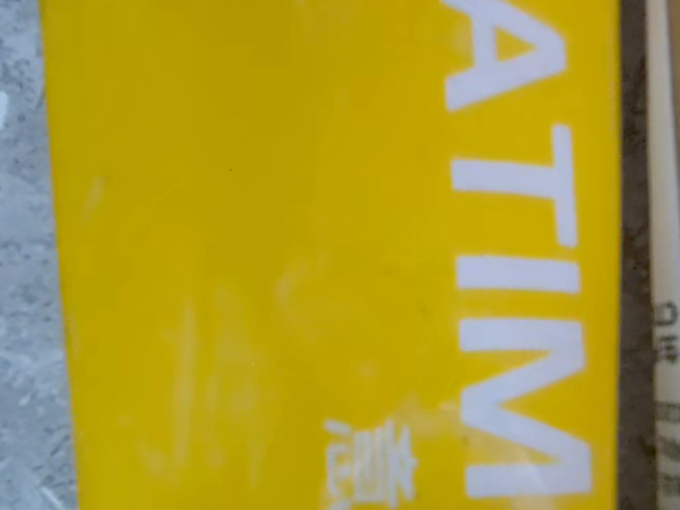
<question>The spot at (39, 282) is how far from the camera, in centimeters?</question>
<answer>Around 11.4 centimeters</answer>
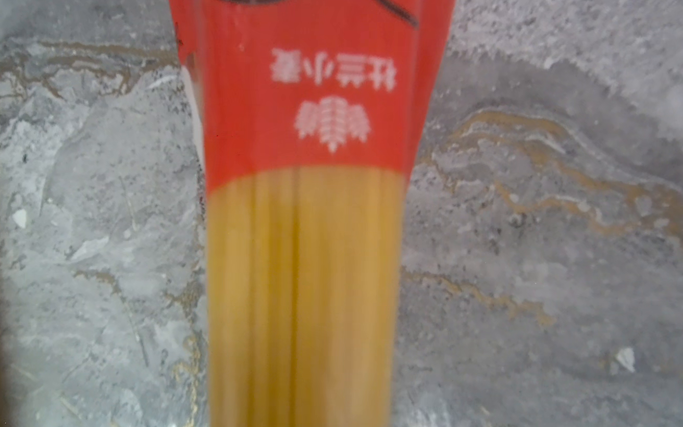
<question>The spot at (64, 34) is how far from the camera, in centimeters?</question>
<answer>Around 10.8 centimeters</answer>
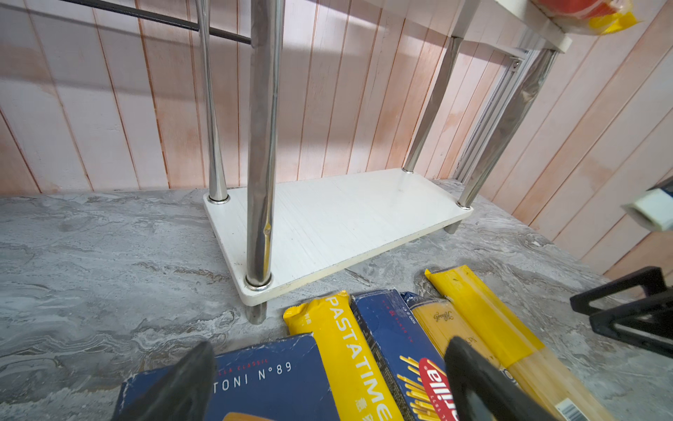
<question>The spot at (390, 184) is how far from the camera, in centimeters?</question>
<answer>Around 51.9 centimeters</answer>
